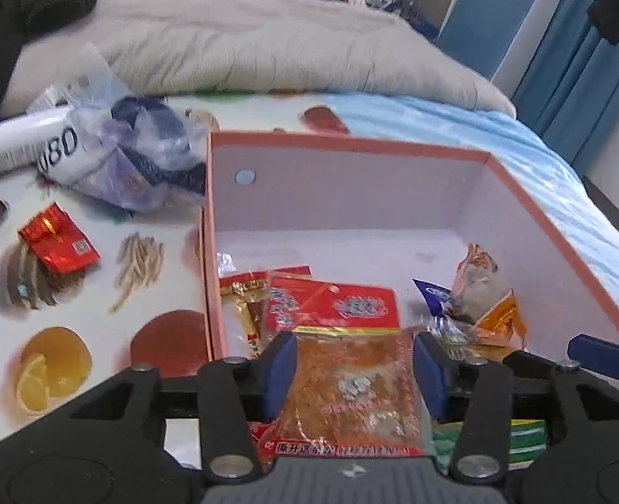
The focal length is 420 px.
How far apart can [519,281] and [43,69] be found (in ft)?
2.250

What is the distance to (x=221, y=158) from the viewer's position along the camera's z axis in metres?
0.365

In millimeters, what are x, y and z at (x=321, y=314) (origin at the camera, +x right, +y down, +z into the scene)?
(8, 45, 299)

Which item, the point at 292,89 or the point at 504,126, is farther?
the point at 504,126

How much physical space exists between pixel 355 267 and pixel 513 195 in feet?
0.600

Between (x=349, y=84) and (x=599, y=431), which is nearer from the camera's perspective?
(x=599, y=431)

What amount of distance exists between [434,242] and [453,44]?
152.0 cm

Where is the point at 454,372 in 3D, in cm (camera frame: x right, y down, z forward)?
(3.8, 3.3, 10.5)

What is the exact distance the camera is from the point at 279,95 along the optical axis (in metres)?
0.669

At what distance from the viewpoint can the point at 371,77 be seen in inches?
27.99

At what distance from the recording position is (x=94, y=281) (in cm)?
35.0

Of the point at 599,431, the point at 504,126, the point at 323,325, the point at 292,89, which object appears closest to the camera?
the point at 599,431

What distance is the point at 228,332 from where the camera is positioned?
1.107 ft

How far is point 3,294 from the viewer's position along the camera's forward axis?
1.021 ft

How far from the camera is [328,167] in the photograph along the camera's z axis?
0.399 metres

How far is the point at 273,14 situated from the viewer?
82.0 centimetres

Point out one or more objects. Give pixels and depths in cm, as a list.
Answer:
- white tube [2, 148]: 38.3 cm
- crumpled plastic bag [132, 155]: 37.9 cm
- pink box [357, 148]: 39.1 cm
- red packet [58, 242]: 34.9 cm
- grey duvet [244, 43]: 64.3 cm

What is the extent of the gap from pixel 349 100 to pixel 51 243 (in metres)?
0.536
